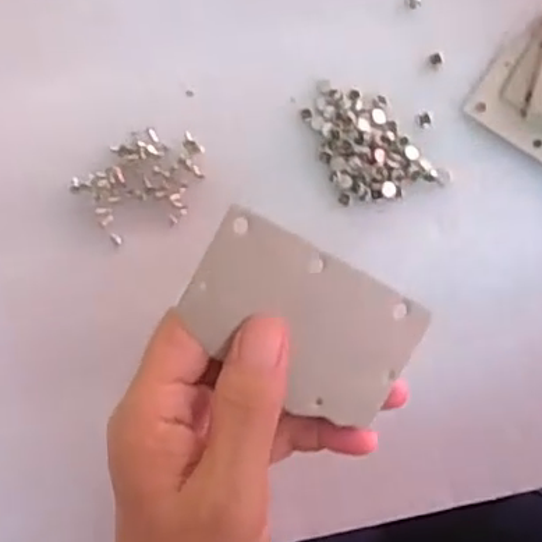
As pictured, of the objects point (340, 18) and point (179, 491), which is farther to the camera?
point (340, 18)

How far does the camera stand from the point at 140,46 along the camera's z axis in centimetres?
37.9

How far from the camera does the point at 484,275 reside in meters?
0.346

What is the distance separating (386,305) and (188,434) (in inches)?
3.26

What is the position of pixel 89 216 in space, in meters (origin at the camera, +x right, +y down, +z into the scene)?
(-0.082, -0.024, 0.360)

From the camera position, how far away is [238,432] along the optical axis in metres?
0.242

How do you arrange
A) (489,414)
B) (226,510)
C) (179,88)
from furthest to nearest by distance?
(179,88)
(489,414)
(226,510)

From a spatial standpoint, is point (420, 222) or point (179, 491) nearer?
point (179, 491)

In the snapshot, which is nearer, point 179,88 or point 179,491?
point 179,491

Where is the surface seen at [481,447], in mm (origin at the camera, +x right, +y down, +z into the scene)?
(91, 77, 334)

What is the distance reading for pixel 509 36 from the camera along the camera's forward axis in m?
0.365

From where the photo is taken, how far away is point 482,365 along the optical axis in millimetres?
340

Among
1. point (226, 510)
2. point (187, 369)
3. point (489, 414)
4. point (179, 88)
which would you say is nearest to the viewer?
point (226, 510)

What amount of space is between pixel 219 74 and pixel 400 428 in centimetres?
18.3

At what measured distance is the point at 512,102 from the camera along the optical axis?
0.357 meters

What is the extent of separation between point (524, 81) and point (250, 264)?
0.569 feet

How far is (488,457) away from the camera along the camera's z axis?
0.333 meters

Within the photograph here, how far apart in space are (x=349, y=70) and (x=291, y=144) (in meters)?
0.044

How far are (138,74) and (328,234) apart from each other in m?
0.117

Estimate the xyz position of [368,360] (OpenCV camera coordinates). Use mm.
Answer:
(35, 32, 279)

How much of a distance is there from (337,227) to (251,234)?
0.099 meters

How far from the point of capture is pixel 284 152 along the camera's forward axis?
362mm

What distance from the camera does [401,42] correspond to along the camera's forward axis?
1.211 feet
